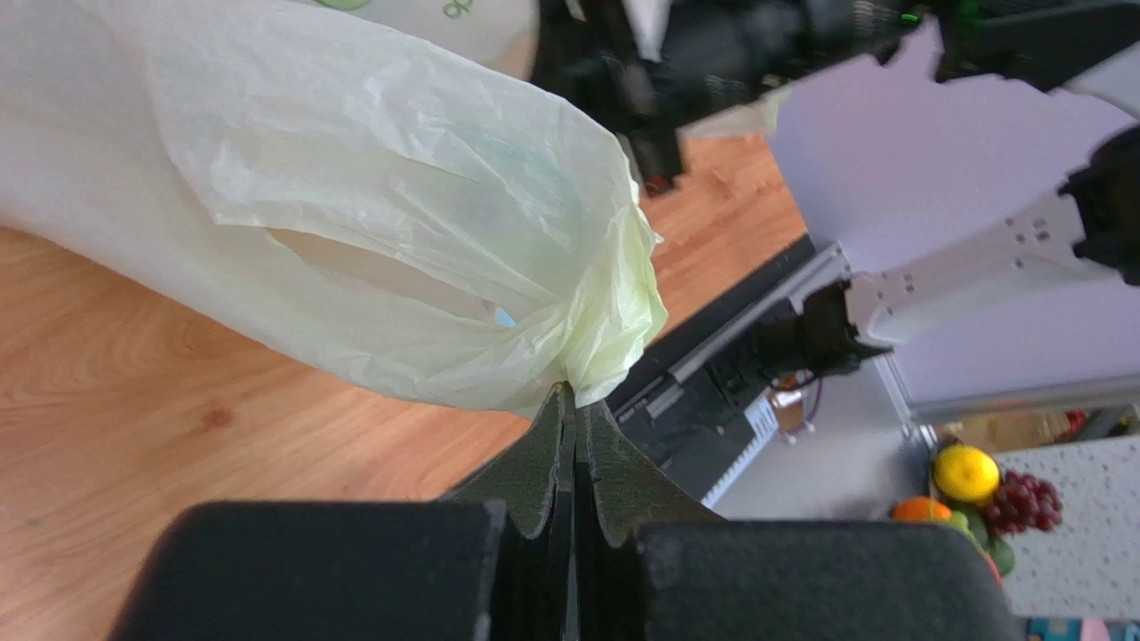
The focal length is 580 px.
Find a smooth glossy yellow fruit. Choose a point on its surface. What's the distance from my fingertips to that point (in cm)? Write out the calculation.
Where the fingertips would meet: pixel (575, 399), depth: about 14.9 cm
Smooth glossy yellow fruit: pixel (967, 474), depth: about 80.3 cm
Forward = object depth - fingertip depth = 80.3 - 14.9 = 65.4 cm
Right of the fingertips: about 54.7 cm
Down from the fingertips: about 19.0 cm
Distance = sqrt(forward^2 + right^2 + down^2) = sqrt(65.4^2 + 54.7^2 + 19.0^2) = 87.4 cm
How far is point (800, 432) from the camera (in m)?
0.689
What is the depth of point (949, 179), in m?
0.745
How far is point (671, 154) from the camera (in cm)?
25.5
